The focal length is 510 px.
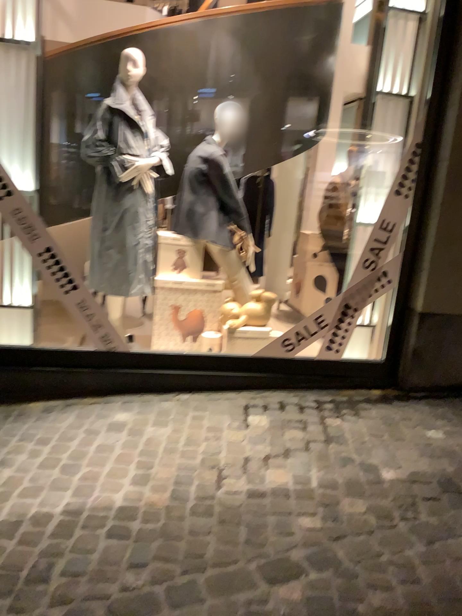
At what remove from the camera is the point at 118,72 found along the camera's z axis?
3.25m

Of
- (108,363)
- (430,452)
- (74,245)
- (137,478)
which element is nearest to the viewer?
(137,478)

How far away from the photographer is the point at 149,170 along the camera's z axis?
10.8 feet

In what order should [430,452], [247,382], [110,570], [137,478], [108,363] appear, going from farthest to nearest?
[247,382] > [108,363] > [430,452] > [137,478] > [110,570]

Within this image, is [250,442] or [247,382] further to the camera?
[247,382]

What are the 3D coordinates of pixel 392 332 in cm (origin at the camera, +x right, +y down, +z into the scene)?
(105, 20, 331)

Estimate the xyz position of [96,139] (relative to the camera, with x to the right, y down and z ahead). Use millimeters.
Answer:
(-827, -999, 3162)

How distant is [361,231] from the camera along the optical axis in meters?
3.15

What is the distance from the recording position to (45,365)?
2.95m

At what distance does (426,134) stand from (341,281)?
3.29 feet

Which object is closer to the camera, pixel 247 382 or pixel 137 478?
pixel 137 478

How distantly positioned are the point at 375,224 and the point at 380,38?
1.50 m

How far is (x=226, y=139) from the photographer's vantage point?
336 centimetres

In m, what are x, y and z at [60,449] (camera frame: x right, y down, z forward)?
(-0.83, 0.72, 2.49)

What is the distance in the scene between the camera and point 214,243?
343 centimetres

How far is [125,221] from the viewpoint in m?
3.22

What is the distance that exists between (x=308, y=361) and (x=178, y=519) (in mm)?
1483

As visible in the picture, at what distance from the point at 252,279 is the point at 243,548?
6.31 ft

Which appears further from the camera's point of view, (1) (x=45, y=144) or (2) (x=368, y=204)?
(1) (x=45, y=144)

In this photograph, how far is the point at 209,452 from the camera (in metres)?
2.53

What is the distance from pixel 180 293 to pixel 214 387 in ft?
2.26

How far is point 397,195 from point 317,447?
1.59m

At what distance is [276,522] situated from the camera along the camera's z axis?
2035 mm
